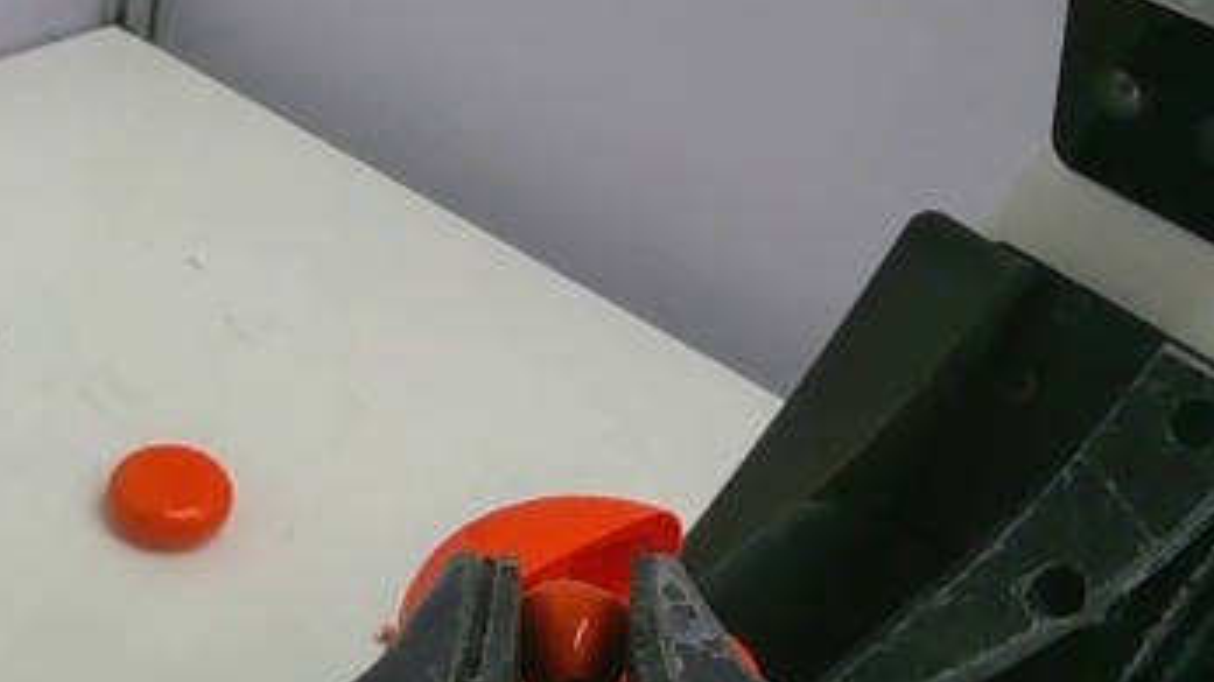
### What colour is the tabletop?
The tabletop is white.

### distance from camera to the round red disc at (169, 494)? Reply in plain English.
The estimated depth of the round red disc at (169, 494) from the camera is 545 millimetres.

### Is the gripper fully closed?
No, partly open

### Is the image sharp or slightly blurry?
Slightly blurry

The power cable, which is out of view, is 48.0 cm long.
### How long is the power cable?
48.0 cm

